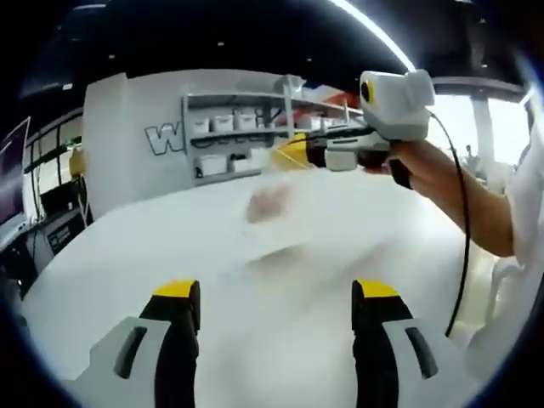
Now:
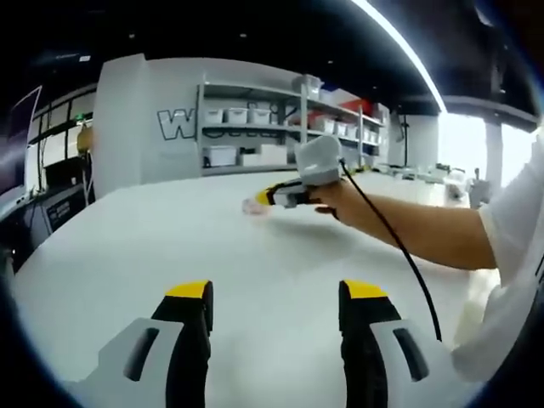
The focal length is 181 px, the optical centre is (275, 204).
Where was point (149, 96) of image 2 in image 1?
[135, 114]
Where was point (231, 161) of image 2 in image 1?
[223, 169]
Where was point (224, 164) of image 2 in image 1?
[216, 172]
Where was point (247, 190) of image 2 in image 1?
[237, 195]
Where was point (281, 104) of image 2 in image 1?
[266, 107]
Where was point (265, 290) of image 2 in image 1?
[248, 282]
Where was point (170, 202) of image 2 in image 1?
[163, 215]
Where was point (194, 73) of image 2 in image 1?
[176, 86]
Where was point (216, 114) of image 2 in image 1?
[202, 124]
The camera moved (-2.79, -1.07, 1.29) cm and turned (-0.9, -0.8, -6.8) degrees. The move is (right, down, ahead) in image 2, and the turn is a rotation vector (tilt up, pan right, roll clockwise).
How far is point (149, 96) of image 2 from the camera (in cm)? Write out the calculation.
Same point in image 1: (135, 114)
Lens distortion: too large to triangulate
Depth ≈ 184.0 cm
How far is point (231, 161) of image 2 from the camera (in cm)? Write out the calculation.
Same point in image 1: (223, 169)
Lens distortion: small
Corrected for the turn = (223, 169) rotated by (0.9, 0.8, 6.8) degrees = (230, 160)
Disparity in x = 230 − 231 = -1 px, too small to triangulate
Depth ≈ 249.5 cm
